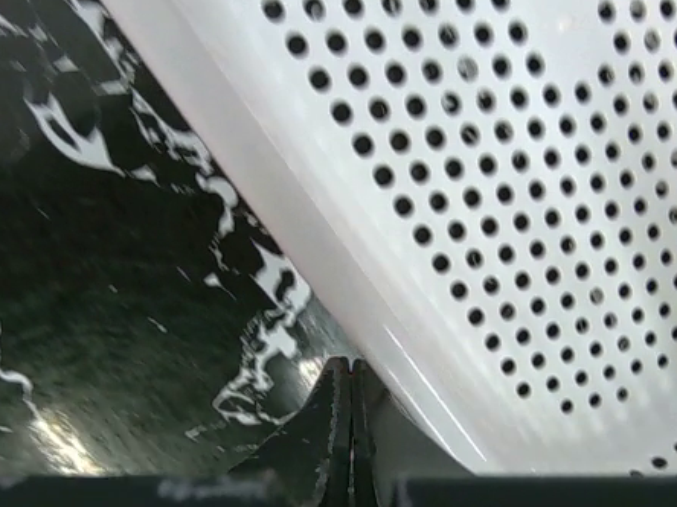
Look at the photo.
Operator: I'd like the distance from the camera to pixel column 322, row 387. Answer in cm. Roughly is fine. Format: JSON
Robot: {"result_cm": 12}
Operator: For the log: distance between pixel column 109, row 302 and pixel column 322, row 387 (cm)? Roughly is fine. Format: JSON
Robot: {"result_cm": 9}
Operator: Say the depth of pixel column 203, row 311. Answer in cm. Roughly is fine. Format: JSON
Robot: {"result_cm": 19}
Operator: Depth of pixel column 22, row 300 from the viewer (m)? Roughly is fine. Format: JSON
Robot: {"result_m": 0.18}
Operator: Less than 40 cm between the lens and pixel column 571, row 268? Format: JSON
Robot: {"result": true}
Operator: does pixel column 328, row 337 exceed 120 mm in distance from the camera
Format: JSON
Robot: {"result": true}
